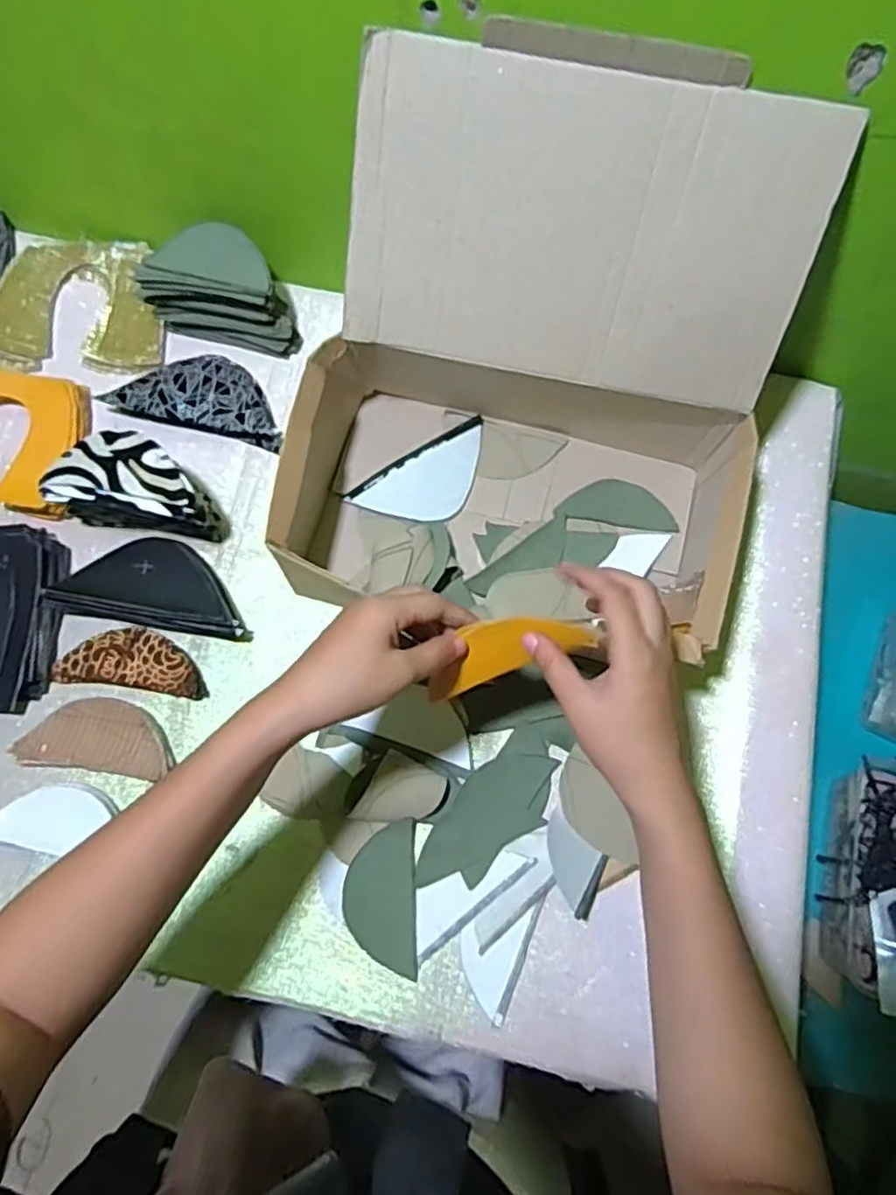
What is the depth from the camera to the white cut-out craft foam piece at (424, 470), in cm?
61.4
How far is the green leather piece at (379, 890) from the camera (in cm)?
52.8
